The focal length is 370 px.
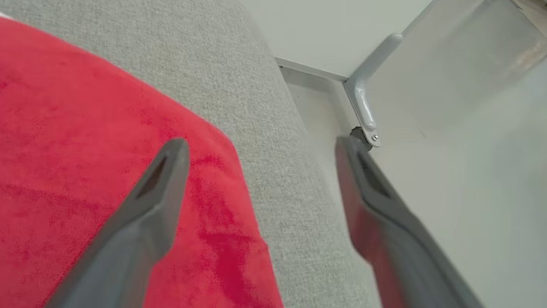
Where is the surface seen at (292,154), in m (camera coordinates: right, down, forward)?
(0.013, 0.000, 0.265)

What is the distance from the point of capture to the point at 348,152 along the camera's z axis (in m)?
0.102

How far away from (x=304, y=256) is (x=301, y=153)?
81mm

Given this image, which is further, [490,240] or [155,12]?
[490,240]

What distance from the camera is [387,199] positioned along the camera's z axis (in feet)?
0.286

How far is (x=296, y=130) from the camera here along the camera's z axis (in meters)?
0.286

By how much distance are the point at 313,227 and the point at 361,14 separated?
0.654 meters

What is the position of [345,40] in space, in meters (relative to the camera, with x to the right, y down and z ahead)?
(0.160, -0.252, 0.828)

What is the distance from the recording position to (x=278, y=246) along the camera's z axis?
0.684ft

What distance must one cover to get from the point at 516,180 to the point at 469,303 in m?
1.524

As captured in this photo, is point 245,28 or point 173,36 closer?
point 173,36

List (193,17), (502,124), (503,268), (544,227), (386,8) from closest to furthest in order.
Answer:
(193,17) < (386,8) < (503,268) < (544,227) < (502,124)

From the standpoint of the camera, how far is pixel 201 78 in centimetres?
25.1

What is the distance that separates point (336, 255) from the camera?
23.4 centimetres

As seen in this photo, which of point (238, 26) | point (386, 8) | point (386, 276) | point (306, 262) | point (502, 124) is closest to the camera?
point (386, 276)

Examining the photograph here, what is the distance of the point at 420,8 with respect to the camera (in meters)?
0.782

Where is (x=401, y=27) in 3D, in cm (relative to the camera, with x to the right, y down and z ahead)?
(28.2, -27.6, 81.8)

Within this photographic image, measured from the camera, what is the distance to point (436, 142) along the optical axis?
47.49 inches

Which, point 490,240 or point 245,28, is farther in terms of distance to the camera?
point 490,240

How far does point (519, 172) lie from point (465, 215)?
508 millimetres

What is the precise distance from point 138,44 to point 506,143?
1.577m

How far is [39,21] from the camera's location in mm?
197

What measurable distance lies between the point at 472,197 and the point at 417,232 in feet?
3.942
